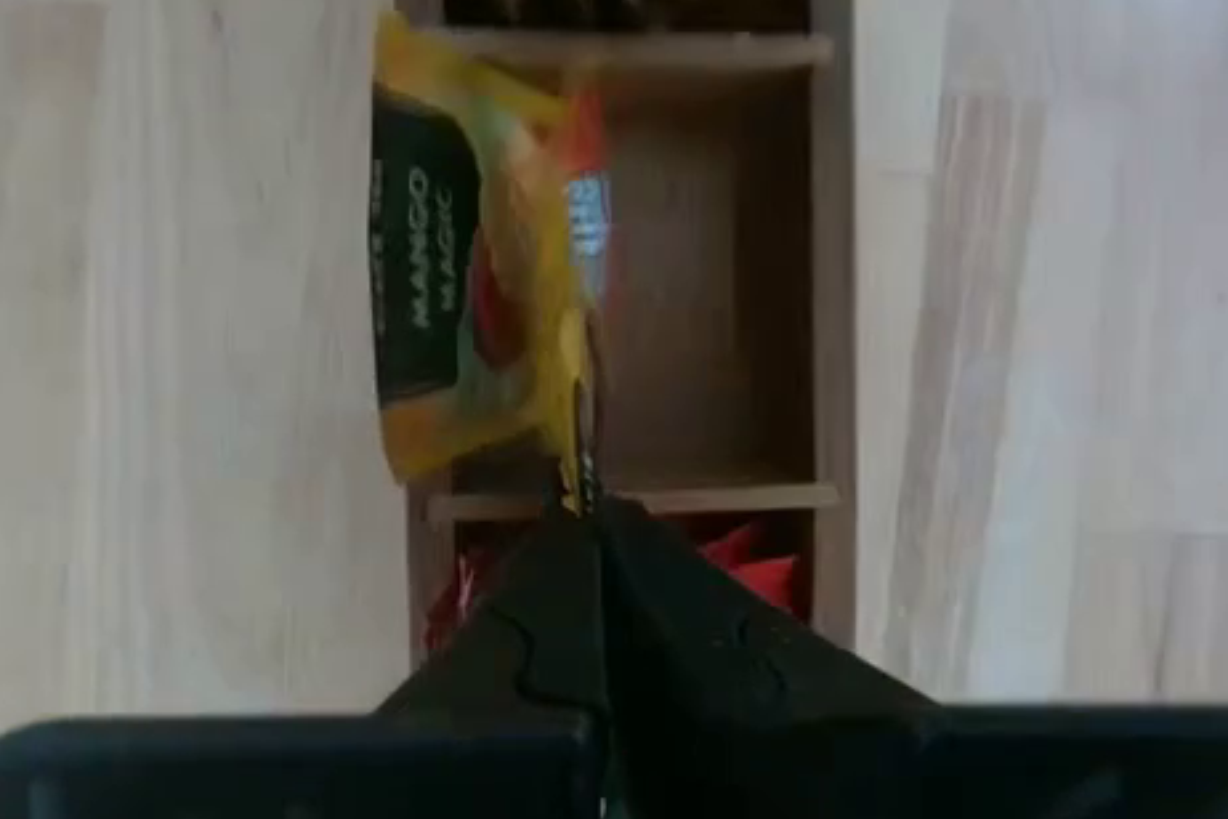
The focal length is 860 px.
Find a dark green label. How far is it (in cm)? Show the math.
Position in the image: (426, 179)
Edges: (425, 107), (425, 392)
Size in pixels = 392 - 107 = 285 px
Actual size ≈ 3.8 cm
Depth = focal length × actual size / size in pixels = 860 × 3.8 / 285 = 11.5 cm
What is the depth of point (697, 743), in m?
0.064
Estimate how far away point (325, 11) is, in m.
0.186
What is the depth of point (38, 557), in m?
0.185
